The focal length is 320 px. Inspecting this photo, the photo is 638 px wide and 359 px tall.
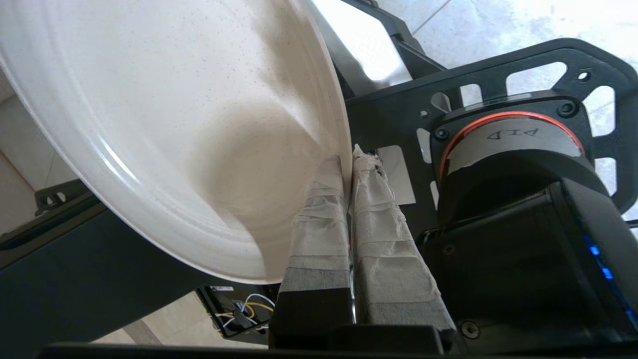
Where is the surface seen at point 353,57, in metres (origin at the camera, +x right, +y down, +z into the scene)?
(0.046, -0.175, 0.456)

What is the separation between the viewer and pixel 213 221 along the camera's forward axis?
8.70 inches

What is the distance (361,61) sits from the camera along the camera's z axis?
1.505ft

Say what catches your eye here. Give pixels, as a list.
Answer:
- plate (164, 124)

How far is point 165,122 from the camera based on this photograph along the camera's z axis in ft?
0.675

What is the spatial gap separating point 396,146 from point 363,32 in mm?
254

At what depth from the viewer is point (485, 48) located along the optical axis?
1.997ft

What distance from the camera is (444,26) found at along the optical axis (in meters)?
0.615

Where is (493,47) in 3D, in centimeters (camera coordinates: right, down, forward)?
(32.6, -25.0, 60.3)

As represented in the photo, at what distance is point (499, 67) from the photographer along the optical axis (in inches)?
8.36

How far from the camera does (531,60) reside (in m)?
0.205

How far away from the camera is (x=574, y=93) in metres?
0.204

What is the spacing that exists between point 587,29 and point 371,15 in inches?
15.65
